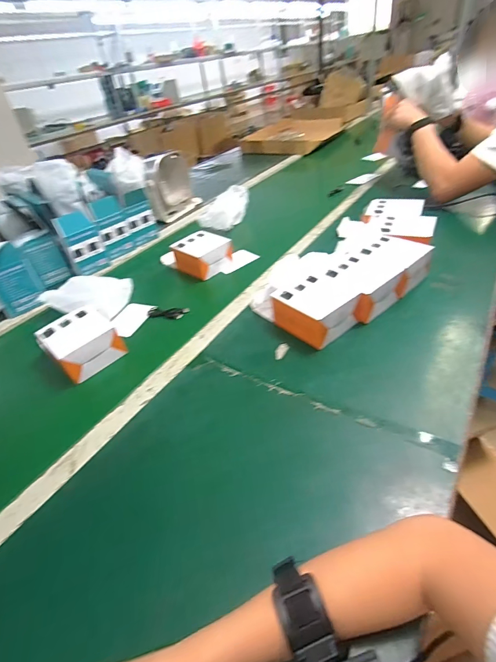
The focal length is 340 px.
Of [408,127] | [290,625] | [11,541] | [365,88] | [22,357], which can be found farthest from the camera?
[365,88]

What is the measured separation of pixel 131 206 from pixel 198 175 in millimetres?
775

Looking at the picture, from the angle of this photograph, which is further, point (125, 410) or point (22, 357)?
point (22, 357)

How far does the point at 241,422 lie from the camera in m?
0.473

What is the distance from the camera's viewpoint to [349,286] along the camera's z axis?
1.861 ft

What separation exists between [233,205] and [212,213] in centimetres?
7.6

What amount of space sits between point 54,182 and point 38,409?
1.721ft

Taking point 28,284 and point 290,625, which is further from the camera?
point 28,284

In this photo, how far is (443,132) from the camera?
1.100 meters

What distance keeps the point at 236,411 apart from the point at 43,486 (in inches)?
10.34

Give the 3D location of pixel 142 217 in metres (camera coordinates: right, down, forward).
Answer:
(-0.303, -0.326, 0.969)

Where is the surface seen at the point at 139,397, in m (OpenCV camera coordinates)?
(-0.167, 0.103, 0.523)

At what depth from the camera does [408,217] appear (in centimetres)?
75.0

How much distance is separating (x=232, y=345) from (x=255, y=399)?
131 mm

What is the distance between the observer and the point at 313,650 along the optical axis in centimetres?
24.9

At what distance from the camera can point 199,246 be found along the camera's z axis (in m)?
0.796

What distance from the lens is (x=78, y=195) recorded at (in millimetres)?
826

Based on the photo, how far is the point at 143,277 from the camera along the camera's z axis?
1.028 meters

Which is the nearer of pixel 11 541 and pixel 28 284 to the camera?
pixel 11 541

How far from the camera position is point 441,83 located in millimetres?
976

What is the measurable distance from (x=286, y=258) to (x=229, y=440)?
350mm

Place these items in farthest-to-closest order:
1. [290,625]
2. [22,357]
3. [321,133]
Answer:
[321,133]
[22,357]
[290,625]

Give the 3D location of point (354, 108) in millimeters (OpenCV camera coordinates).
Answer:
(689, -1432, 2178)
